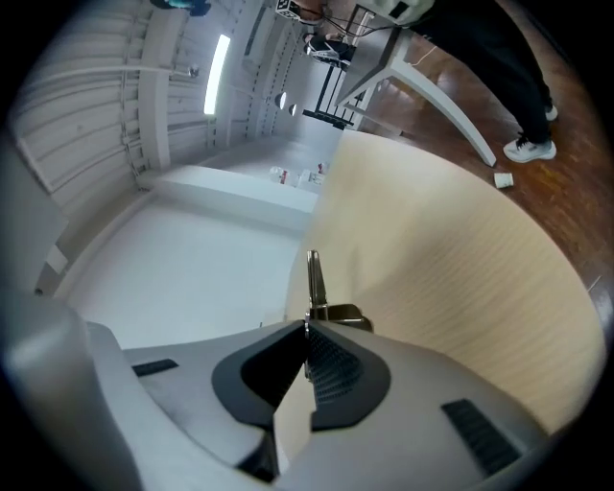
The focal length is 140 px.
Now determine: the white wall at <192, 269> or the point at <253, 158>, which is farther from the camera?
Options: the point at <253, 158> | the white wall at <192, 269>
-> the point at <253, 158>
whether the point at <364, 121> is farther from the viewer than the point at <242, 178>
Options: No | Yes
-> Yes
What is the depth value of the point at <177, 188>? Report lengths in feet. Roughly is fine.
-> 4 ft.
What distance separates the point at <289, 196> from the camera?
Options: 5 ft | 3 ft
-> 5 ft
